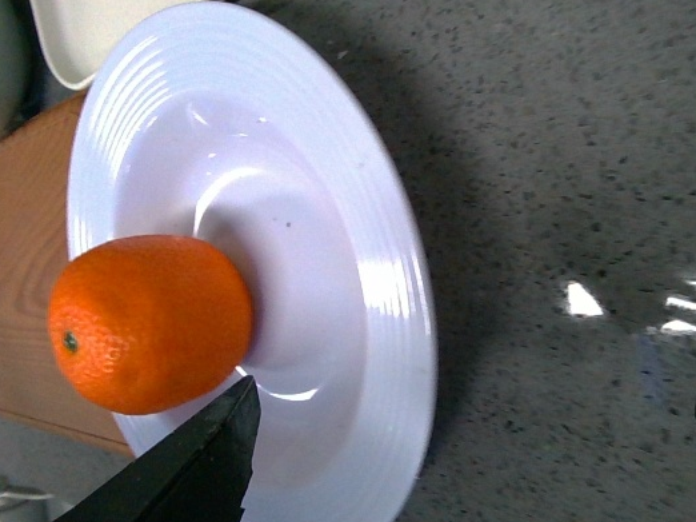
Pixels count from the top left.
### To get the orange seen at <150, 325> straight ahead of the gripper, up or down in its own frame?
Down

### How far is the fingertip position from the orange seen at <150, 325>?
13.4 cm

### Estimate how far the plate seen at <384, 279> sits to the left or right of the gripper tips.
Left 1.9 cm

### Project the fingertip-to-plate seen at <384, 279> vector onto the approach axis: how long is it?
5.5 cm

